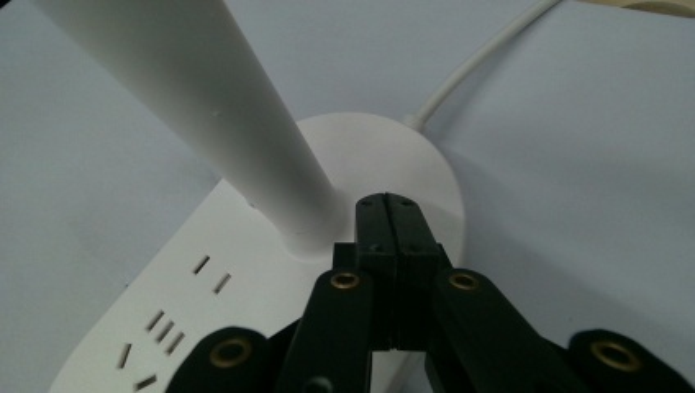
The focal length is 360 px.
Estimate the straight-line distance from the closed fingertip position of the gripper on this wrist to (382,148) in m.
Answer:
0.033

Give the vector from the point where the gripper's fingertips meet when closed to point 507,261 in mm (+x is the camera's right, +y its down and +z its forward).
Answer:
(51, 18, 20)

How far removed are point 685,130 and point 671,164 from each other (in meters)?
0.017

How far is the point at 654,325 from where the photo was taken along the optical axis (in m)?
0.112

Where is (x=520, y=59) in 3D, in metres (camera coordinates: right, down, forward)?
(0.085, -0.067, 0.173)

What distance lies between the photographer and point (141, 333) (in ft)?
0.407

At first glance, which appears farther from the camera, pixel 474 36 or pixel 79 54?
pixel 79 54

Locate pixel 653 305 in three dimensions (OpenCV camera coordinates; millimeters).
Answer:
(99, 35, 114)

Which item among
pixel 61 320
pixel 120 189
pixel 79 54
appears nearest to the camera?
pixel 61 320

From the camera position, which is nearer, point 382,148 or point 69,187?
point 382,148

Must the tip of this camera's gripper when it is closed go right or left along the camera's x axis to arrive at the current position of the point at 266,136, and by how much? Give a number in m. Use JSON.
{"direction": "left", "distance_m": 0.026}

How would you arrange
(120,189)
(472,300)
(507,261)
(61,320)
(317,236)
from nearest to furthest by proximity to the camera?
1. (472,300)
2. (317,236)
3. (507,261)
4. (61,320)
5. (120,189)

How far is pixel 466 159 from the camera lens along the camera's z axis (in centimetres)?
15.7

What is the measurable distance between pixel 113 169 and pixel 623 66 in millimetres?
274

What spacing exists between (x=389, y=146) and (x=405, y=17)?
11.7 centimetres

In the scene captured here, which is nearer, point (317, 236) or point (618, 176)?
point (317, 236)

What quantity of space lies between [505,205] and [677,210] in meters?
0.056

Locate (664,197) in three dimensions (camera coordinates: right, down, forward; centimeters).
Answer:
(11.5, 0.0, 12.8)

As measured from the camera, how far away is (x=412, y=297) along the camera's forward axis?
73mm

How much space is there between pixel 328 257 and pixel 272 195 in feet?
0.120

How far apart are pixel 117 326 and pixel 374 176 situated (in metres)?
0.108

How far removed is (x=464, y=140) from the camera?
162 millimetres

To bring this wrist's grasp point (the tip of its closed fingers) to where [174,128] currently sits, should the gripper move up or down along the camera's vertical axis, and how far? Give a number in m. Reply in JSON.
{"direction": "up", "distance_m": 0.019}

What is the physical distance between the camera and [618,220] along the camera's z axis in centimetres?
12.9

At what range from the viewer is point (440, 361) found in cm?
6.7

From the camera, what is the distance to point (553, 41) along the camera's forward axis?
0.172 meters

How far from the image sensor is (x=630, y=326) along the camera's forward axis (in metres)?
0.114
